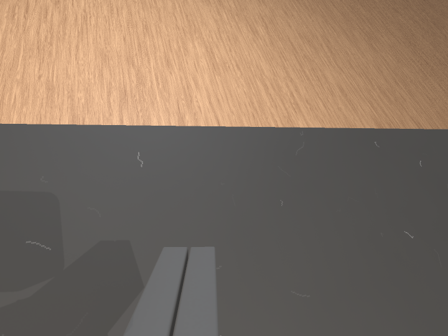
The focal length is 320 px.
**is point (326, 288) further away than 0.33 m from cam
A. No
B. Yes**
A.

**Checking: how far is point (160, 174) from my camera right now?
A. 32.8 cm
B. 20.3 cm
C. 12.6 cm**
B.

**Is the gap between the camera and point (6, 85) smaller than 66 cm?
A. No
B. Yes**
A.

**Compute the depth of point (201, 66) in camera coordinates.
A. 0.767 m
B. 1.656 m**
B.

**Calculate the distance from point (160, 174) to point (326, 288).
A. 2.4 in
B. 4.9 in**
B.

